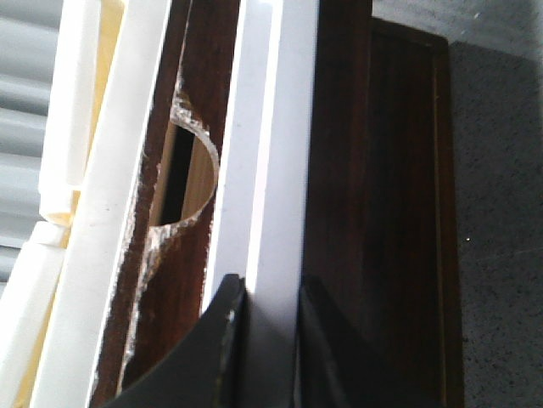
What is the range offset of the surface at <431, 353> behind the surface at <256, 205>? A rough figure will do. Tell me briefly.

It's 16 cm deeper.

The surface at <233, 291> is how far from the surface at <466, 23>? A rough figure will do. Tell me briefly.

~31 cm

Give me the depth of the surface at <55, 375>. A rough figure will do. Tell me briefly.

22 cm from the camera.

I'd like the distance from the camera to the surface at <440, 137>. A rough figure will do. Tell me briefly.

It's 30 cm away.

